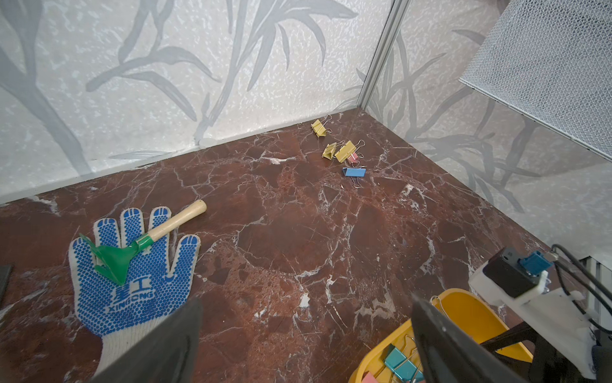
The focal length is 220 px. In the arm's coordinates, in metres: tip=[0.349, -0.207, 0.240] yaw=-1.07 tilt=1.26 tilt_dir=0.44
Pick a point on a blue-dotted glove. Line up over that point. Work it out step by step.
Blue-dotted glove: pixel (132, 284)
Where the gripper would land: (267, 379)
Error right in the image ≈ -0.186 m
Error up in the image ≈ 0.086 m
Image right, in the arm's axes = (cos(yaw), sin(yaw)) = (cos(-1.07), sin(-1.07)) = (0.480, -0.877)
Image up, in the arm's axes = (-sin(yaw), cos(yaw)) = (0.877, 0.480)
Move = error right × image right + error up × image up = -0.186 × (0.480, -0.877) + 0.086 × (0.877, 0.480) = (-0.014, 0.204) m
Target = tip + move = (0.349, -0.207) + (-0.014, 0.204) = (0.335, -0.003) m
Distance to move = √((-0.014)² + 0.204²) = 0.204 m
Lined up before moving (within 0.02 m)? 0.204 ≥ 0.02, so no
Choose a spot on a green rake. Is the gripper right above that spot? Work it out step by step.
Green rake: pixel (116, 255)
Where the gripper would land: (267, 379)
Error right in the image ≈ -0.223 m
Error up in the image ≈ 0.119 m
Image right, in the arm's axes = (cos(yaw), sin(yaw)) = (cos(-1.07), sin(-1.07)) = (0.480, -0.877)
Image up, in the arm's axes = (-sin(yaw), cos(yaw)) = (0.877, 0.480)
Move = error right × image right + error up × image up = -0.223 × (0.480, -0.877) + 0.119 × (0.877, 0.480) = (-0.003, 0.253) m
Target = tip + move = (0.349, -0.207) + (-0.003, 0.253) = (0.346, 0.046) m
Distance to move = √((-0.003)² + 0.253²) = 0.253 m
Lined up (within 0.02 m)? 0.253 ≥ 0.02, so no
